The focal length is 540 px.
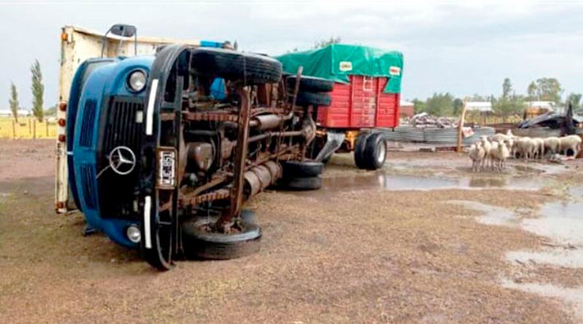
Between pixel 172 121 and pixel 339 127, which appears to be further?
pixel 339 127

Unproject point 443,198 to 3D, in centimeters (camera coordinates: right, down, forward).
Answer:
(242, 58, 855)

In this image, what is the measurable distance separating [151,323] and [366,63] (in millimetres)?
9474

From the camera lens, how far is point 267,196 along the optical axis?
830cm

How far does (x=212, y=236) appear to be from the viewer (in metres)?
4.69

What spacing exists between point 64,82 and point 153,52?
1789 mm

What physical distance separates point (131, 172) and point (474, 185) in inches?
309

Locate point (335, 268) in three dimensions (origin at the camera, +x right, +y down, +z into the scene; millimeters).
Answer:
(376, 903, 4551)

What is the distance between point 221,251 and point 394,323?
1.74m

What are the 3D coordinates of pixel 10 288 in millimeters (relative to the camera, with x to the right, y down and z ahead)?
(-2069, 933, 3955)

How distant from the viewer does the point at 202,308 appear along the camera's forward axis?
3.62 meters

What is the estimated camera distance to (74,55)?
5.95 m

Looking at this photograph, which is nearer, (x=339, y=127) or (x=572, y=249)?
(x=572, y=249)

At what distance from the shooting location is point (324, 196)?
8.56 metres

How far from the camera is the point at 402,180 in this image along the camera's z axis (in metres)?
10.9

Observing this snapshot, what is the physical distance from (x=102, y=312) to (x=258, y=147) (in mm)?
3416

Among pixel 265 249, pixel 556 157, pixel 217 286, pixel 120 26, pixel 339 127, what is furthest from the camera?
pixel 556 157

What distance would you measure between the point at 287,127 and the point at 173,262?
4.27 m

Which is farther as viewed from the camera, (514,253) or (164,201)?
(514,253)

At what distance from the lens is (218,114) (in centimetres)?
455

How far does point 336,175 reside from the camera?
11406 millimetres

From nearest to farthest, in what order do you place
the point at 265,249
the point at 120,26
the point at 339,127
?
the point at 265,249 → the point at 120,26 → the point at 339,127

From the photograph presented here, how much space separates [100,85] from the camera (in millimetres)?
4348
